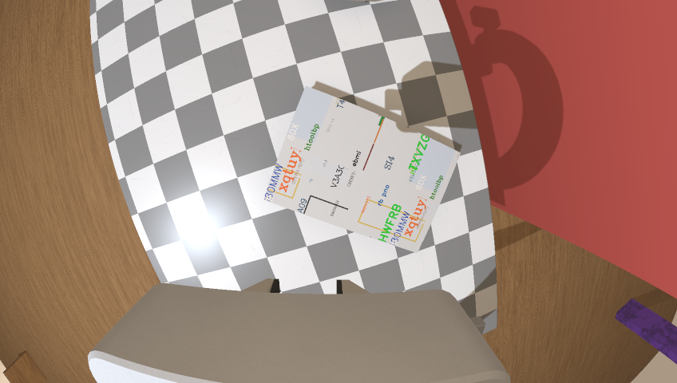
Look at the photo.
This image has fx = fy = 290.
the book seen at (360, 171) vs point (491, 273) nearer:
The book seen at (360, 171).
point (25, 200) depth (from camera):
36.8in.
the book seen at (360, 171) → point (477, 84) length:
28.9in.
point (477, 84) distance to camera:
32.3in.
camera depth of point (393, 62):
12.9in.
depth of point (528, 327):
51.8in.
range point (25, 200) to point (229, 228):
69.9in.
